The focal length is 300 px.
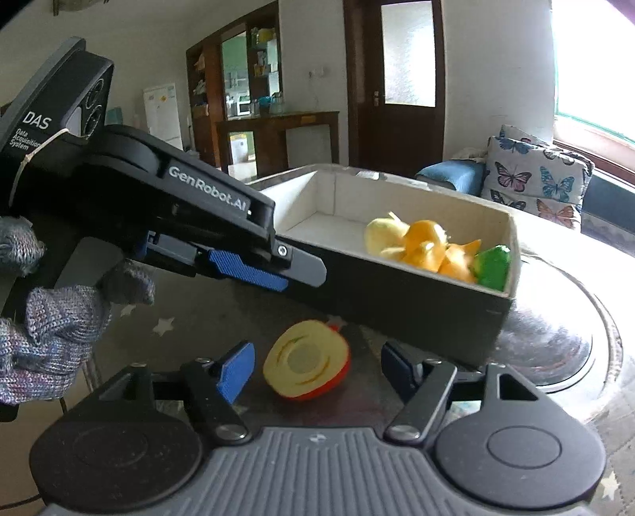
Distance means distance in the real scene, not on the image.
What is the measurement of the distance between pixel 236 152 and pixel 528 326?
4.294 metres

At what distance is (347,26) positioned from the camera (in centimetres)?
175.6

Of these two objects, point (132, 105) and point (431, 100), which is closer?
point (431, 100)

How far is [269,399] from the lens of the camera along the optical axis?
0.621 ft

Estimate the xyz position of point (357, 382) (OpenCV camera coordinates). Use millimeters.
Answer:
(28, 77, 199)

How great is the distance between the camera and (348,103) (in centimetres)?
214.5

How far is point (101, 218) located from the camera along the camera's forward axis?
0.331 feet

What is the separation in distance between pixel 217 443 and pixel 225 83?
15.144ft

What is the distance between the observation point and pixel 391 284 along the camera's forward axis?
0.675 feet

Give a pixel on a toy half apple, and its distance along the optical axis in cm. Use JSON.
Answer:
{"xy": [308, 365], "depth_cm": 18.1}

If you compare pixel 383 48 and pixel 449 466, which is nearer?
pixel 449 466

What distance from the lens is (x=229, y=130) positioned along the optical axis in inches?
87.69

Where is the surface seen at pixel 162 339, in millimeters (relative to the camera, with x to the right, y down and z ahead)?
(-141, 59, 238)

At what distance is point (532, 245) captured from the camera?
14.33 inches

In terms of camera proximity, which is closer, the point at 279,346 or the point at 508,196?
the point at 279,346

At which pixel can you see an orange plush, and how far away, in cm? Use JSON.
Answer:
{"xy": [427, 244], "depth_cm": 21.3}

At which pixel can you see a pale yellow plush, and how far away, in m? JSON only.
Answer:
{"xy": [383, 234], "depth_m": 0.267}

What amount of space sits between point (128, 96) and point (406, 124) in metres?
3.707

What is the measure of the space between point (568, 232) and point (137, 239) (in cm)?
63.3

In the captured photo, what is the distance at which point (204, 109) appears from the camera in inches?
141.64
